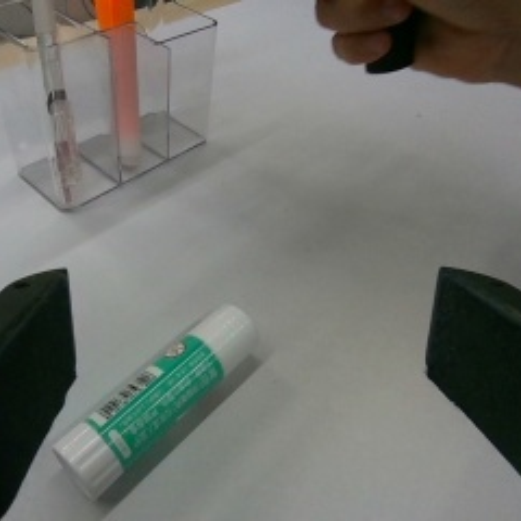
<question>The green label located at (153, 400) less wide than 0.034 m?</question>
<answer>Yes</answer>
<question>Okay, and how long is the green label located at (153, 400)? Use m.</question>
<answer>0.055 m</answer>
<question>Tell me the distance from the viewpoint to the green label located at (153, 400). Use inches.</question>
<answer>7.2 in</answer>
